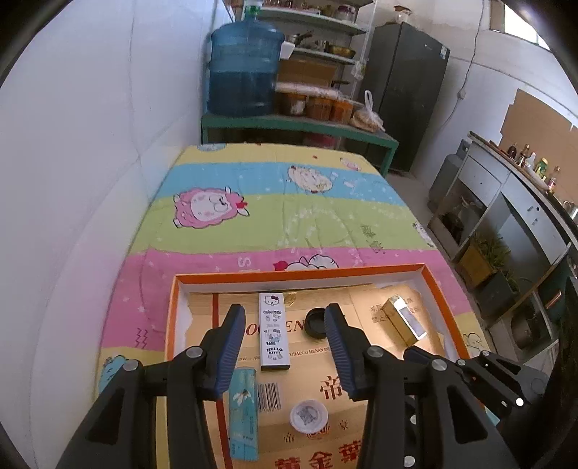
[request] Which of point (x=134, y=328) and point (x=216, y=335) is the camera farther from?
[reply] point (x=134, y=328)
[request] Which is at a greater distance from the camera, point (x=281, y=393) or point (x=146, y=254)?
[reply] point (x=146, y=254)
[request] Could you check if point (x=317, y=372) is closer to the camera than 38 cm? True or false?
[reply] true
